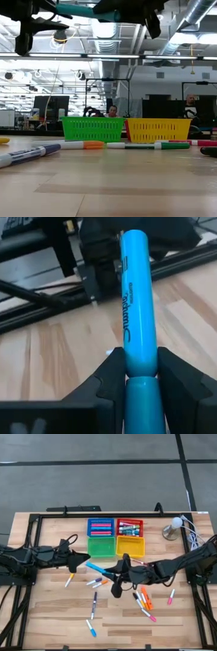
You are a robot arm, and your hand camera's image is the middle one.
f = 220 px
**Question:** Say whether the light blue marker at [135, 311] is less than 5 centimetres from the pincer tips. True or false?
**Answer:** True

